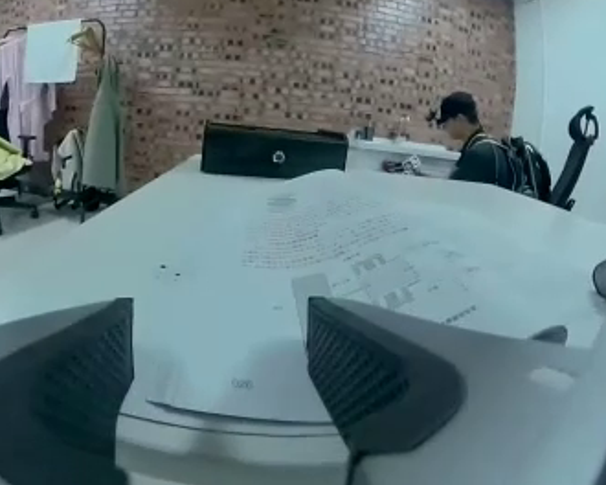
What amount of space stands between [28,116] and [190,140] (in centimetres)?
136.2

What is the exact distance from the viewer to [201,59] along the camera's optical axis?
1722 mm

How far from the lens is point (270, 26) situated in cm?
171.8

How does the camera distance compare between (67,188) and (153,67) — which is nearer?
(67,188)

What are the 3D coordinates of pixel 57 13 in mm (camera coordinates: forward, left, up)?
(1216, 2048, 1929)

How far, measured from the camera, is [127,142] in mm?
1884

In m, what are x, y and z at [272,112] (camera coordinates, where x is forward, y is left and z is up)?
(2.015, 0.204, 1.010)

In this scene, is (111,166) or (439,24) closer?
(111,166)

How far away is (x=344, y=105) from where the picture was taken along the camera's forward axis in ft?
6.872

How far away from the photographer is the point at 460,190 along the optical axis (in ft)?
1.960

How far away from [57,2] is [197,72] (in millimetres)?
1578

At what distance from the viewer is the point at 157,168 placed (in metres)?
2.029

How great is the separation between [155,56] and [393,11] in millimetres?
2048

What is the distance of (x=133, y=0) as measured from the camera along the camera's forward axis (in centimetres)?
137.2

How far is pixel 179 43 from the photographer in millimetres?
1626

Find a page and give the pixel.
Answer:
(235,384)

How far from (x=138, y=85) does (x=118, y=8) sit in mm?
730

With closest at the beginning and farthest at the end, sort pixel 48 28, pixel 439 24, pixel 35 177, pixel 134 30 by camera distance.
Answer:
pixel 48 28
pixel 134 30
pixel 35 177
pixel 439 24
